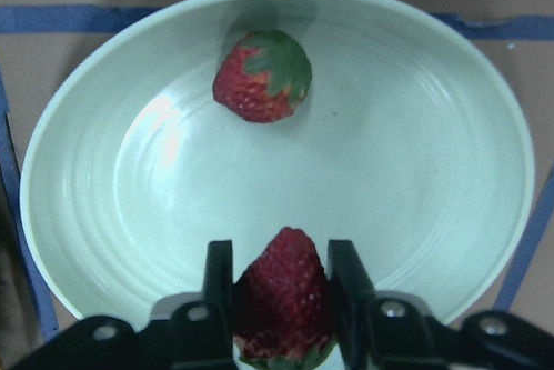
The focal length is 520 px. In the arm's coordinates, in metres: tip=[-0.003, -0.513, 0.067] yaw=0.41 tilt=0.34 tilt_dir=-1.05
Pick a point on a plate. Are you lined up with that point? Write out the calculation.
Plate: pixel (403, 159)
Spot straight below the gripper: (282, 267)
Error right in the image ≈ 0.054 m
Error up in the image ≈ -0.001 m
Image right, in the arm's axes = (cos(yaw), sin(yaw)) = (cos(0.41), sin(0.41)) = (0.917, 0.399)
Image up, in the arm's axes = (-sin(yaw), cos(yaw)) = (-0.399, 0.917)
Move = error right * image right + error up * image up = 0.054 * (0.917, 0.399) + (-0.001) * (-0.399, 0.917) = (0.050, 0.021) m
Target = tip + move = (-0.003, -0.513) + (0.050, 0.021) = (0.047, -0.492) m
Length of the move = sqrt(0.050^2 + 0.021^2) = 0.054 m
Lined up (within 0.02 m)? 0.054 >= 0.02, so no
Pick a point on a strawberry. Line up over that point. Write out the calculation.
Strawberry: pixel (262, 81)
Spot straight below the gripper: (282, 267)
Error right in the image ≈ -0.004 m
Error up in the image ≈ 0.048 m
Image right, in the arm's axes = (cos(yaw), sin(yaw)) = (cos(0.41), sin(0.41)) = (0.917, 0.399)
Image up, in the arm's axes = (-sin(yaw), cos(yaw)) = (-0.399, 0.917)
Move = error right * image right + error up * image up = -0.004 * (0.917, 0.399) + 0.048 * (-0.399, 0.917) = (-0.023, 0.042) m
Target = tip + move = (-0.003, -0.513) + (-0.023, 0.042) = (-0.026, -0.471) m
Length of the move = sqrt((-0.023)^2 + 0.042^2) = 0.048 m
Lined up to begin with (within 0.02 m)? 0.048 >= 0.02, so no
